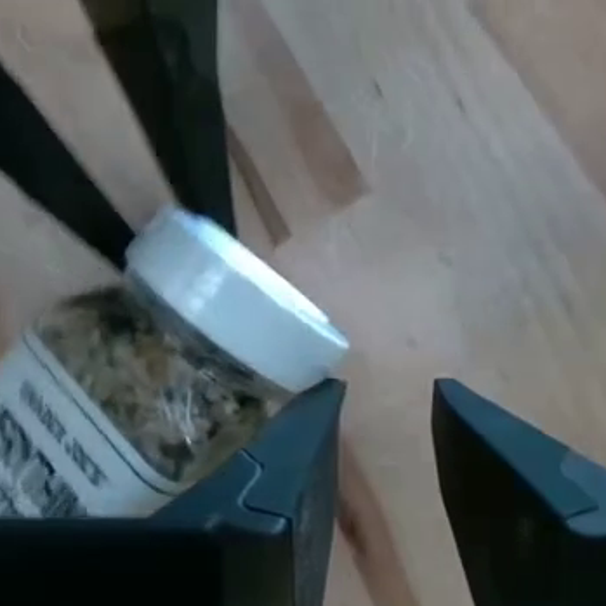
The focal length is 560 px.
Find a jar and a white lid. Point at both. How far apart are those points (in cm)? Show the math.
Jar: at (139, 346), depth ≈ 9.6 cm
White lid: at (216, 283), depth ≈ 9.4 cm
Offset across the image ≈ 1.7 cm
Depth offset = 9.6 - 9.4 = 0.2 cm
Distance = √(offset across the image² + depth offset²) = √(1.7² + 0.2²) = 1.7 cm
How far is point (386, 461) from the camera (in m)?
0.13
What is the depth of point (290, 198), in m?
0.15
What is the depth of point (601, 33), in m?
0.14
